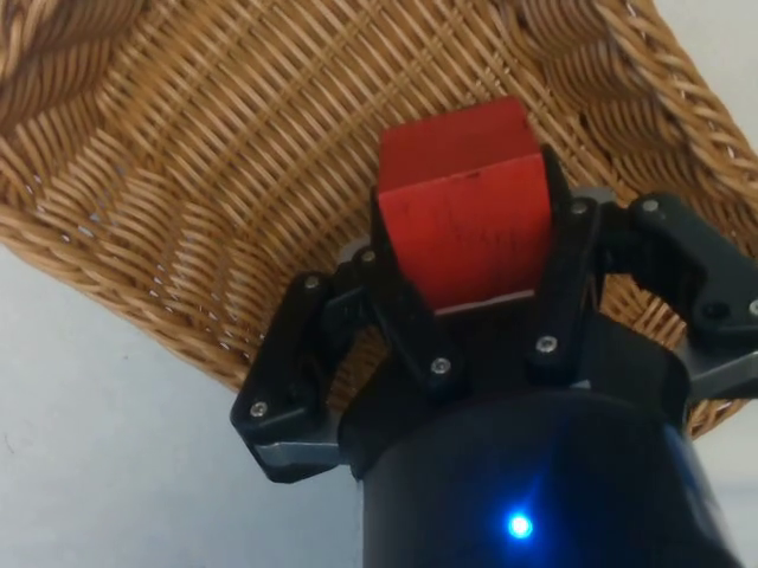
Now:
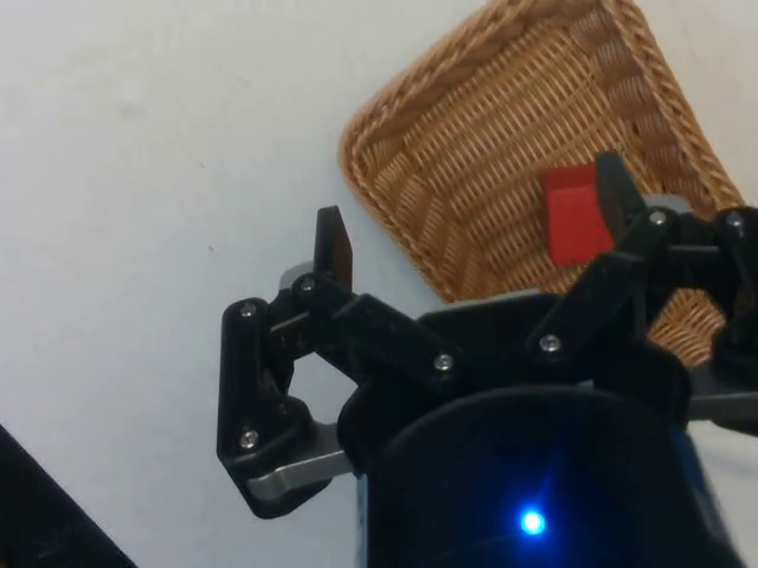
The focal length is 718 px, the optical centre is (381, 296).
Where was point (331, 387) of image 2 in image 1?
[118, 514]
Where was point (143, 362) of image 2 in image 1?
out of view
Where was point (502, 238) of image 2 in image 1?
[330, 250]
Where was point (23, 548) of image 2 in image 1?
out of view
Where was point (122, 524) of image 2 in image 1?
out of view
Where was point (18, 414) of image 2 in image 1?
out of view
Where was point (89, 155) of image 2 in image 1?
out of view
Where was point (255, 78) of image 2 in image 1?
out of view
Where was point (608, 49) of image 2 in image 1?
out of view
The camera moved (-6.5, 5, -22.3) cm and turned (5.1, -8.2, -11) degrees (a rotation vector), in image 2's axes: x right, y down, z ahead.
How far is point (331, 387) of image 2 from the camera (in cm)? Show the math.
Match in image 1: (118, 514)
Lens distortion: small
Corrected for the turn = (118, 514) rotated by (-5.1, 8.2, 11) degrees = (182, 530)
Shift in x = 182 - 331 = -149 px
Pixels from centre = 182 - 381 = -199 px
Depth = (focal length × move right - pixels from centre × move ahead) / shift = (718 × (-6.5) - (-199) × (-22.3)) / (-149) = (-4667 - 4437.7) / (-149) = -9104.7 / (-149) = 61.1 cm
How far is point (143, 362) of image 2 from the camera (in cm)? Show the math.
Match in image 1: out of view, so can't triangulate
Depth ≈ 63.2 cm
